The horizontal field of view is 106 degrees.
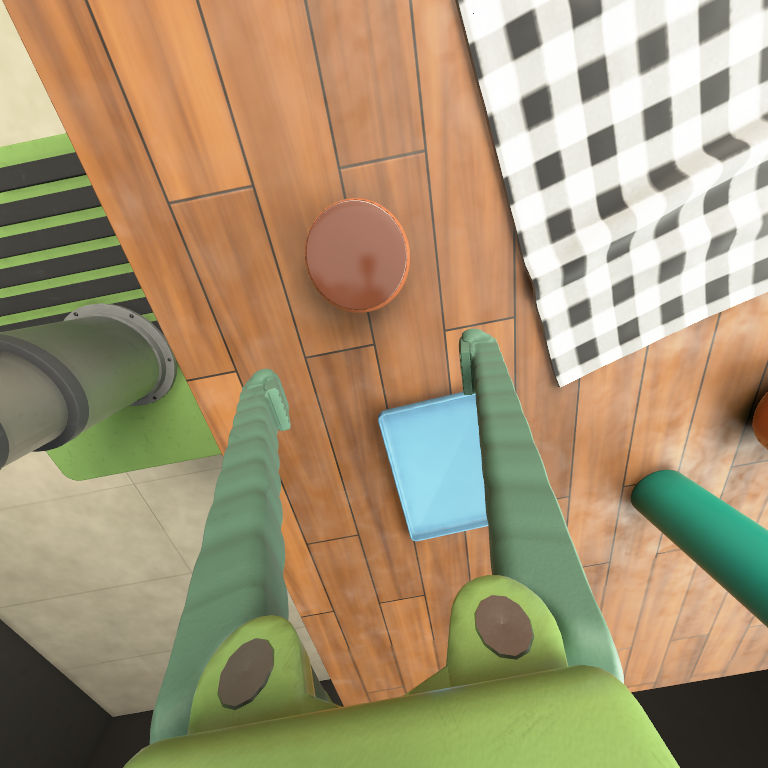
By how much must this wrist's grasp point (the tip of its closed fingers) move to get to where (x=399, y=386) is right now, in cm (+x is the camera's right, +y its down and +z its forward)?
(2.9, 1.3, 11.2)

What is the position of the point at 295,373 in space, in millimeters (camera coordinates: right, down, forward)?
(-102, -12, 332)

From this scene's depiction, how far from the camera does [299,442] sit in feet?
1.203

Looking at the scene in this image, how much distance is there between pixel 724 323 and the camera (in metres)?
0.338

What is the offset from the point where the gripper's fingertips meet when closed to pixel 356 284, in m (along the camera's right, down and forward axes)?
(-0.013, -0.073, 0.005)

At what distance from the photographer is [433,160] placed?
10.34 inches

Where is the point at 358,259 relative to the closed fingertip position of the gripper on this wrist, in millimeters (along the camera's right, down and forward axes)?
(-10, -91, -2)

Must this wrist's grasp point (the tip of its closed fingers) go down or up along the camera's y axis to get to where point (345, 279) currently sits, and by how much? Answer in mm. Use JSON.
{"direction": "up", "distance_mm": 77}

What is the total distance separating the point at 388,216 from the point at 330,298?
7.8 centimetres

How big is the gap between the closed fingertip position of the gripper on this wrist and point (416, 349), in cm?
11.1

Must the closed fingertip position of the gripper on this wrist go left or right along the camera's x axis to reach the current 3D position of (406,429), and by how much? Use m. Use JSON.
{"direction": "right", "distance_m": 0.039}

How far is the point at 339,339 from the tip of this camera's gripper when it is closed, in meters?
0.103

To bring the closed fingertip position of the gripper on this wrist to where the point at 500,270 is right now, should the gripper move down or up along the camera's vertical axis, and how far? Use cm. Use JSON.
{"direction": "up", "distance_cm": 11.0}

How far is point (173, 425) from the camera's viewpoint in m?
0.605

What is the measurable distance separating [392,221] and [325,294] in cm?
7.8

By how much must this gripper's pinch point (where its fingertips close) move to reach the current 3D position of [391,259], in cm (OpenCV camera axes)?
(1.6, -9.1, 0.0)

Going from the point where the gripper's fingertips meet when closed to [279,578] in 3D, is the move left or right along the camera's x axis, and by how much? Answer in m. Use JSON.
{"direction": "left", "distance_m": 0.021}

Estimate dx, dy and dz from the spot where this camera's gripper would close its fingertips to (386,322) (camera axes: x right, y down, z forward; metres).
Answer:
(0.013, -0.058, 0.082)

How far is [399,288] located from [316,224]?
0.089 meters

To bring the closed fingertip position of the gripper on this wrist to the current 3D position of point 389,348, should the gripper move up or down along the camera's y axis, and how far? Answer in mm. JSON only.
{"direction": "up", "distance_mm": 31}
